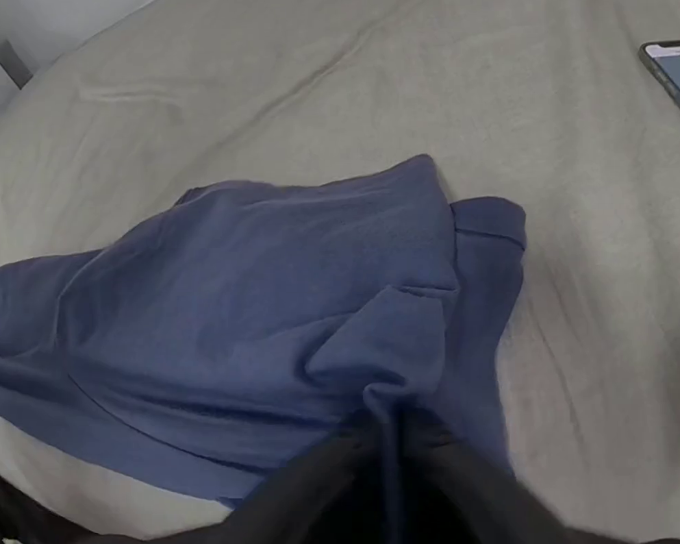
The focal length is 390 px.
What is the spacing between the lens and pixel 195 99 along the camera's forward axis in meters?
0.34

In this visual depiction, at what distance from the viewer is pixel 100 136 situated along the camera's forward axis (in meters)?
0.38

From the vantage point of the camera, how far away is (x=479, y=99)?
8.42 inches

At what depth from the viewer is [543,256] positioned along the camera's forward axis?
15.6cm

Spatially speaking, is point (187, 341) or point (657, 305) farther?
point (187, 341)

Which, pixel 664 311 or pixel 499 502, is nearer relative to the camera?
pixel 499 502

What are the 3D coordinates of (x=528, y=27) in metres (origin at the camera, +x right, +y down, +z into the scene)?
(0.138, -0.186, 0.231)

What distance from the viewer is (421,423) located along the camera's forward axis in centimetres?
9.6

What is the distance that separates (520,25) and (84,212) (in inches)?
15.92

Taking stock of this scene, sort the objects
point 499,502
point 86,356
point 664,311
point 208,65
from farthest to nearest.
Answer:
point 208,65
point 86,356
point 664,311
point 499,502

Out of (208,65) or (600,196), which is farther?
(208,65)

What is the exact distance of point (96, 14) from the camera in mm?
934

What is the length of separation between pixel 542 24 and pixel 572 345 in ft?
0.81

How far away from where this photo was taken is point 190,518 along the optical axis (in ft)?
0.52

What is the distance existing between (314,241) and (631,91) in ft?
0.70

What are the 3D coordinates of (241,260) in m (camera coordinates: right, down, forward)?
(-0.046, -0.005, 0.179)

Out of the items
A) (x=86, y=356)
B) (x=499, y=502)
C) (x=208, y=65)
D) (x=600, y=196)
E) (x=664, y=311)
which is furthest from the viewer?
(x=208, y=65)

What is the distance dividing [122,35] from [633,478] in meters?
1.00

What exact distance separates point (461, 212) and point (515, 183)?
40 mm

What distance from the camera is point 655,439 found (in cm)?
10.7

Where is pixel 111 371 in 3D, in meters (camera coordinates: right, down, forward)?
(-0.120, 0.052, 0.178)

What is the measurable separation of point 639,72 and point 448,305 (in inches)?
8.36

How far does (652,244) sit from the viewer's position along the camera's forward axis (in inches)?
5.42
